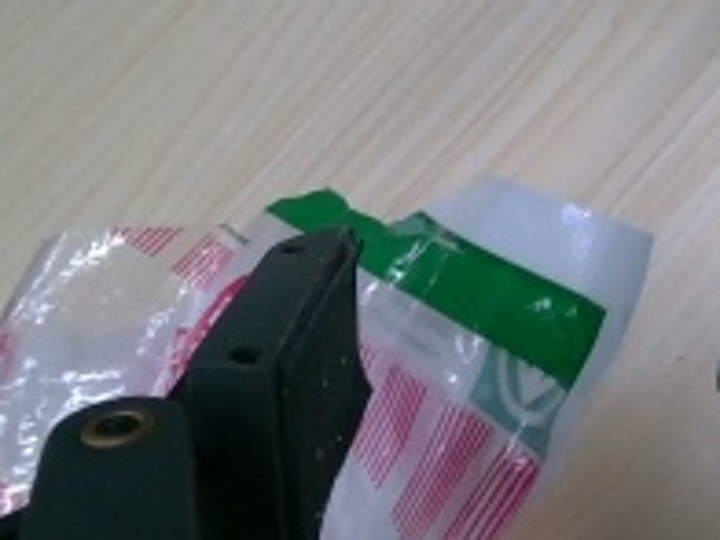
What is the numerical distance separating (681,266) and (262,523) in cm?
11.5

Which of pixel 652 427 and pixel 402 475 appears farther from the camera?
pixel 652 427

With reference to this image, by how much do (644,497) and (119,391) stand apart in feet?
0.331

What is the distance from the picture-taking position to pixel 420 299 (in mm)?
124

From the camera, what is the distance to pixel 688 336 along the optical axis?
0.152m

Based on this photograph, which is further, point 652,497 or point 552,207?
point 652,497

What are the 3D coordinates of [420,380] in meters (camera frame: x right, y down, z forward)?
(0.010, 0.017, 0.121)

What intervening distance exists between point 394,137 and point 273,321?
5.74 inches

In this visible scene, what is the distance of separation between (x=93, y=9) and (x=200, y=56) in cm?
8.1

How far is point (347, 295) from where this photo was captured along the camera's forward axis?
0.317ft

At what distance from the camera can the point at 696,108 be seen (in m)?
0.176

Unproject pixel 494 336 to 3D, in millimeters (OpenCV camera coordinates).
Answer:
(19, 10, 113)

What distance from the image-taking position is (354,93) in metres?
0.238

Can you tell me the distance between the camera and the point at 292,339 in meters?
0.079

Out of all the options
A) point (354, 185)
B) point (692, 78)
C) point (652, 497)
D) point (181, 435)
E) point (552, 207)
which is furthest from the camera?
point (354, 185)

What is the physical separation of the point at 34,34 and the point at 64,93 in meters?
0.052

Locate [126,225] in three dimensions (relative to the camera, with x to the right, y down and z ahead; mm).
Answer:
(-70, -13, 261)

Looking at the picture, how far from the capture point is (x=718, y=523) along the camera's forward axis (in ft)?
0.439

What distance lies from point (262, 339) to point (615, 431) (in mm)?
97

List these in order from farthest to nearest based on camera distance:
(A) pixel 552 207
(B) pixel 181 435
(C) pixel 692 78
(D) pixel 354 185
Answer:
(D) pixel 354 185
(C) pixel 692 78
(A) pixel 552 207
(B) pixel 181 435

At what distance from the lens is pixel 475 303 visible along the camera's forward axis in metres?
0.117

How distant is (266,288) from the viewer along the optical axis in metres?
0.089

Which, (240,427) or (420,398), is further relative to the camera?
(420,398)
